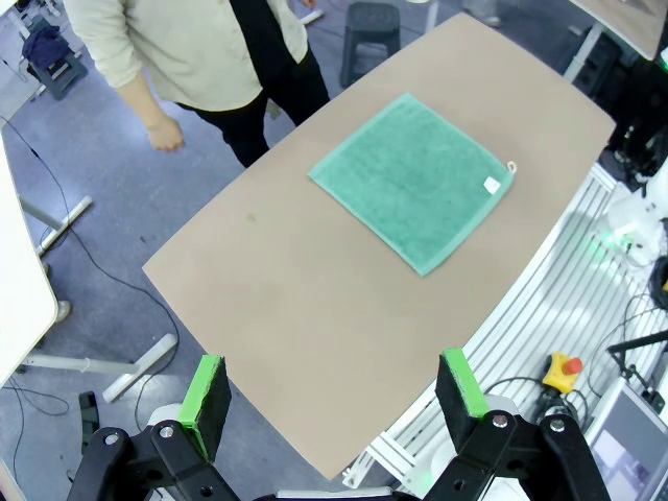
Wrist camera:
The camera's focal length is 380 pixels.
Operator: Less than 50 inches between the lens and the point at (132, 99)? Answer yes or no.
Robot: yes
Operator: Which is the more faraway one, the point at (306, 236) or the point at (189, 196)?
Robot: the point at (189, 196)
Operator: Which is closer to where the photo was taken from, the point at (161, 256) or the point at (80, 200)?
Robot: the point at (161, 256)
